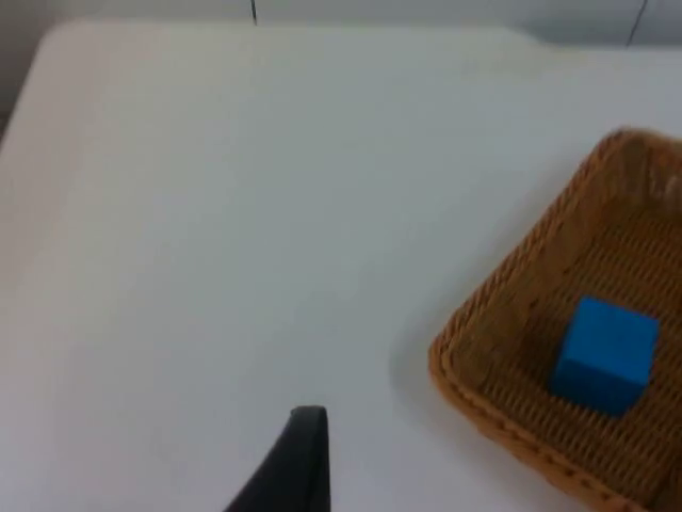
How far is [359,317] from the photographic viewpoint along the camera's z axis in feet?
1.637

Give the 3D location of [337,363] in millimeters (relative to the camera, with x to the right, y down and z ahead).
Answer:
(-6, 70, 477)

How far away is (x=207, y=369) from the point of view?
0.474 m

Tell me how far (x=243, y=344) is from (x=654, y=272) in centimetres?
32.0

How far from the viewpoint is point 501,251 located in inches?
21.06

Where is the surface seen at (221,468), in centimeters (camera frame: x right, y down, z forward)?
(-8.2, 13.2, 43.4)

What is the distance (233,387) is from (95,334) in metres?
0.115

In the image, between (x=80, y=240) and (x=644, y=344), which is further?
(x=80, y=240)

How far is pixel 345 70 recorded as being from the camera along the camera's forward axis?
661 mm

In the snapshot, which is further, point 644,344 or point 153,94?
point 153,94

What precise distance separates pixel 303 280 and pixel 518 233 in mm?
184

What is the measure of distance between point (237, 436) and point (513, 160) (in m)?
0.342

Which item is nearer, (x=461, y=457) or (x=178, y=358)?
(x=461, y=457)

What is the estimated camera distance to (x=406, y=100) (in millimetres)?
636

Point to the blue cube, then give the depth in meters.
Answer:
[605,354], 0.408 meters

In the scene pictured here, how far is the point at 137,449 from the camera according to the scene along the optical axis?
1.446 ft

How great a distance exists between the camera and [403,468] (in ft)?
1.424

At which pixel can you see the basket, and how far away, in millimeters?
(469, 319), 427 millimeters

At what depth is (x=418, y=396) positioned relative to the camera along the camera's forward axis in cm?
46.3
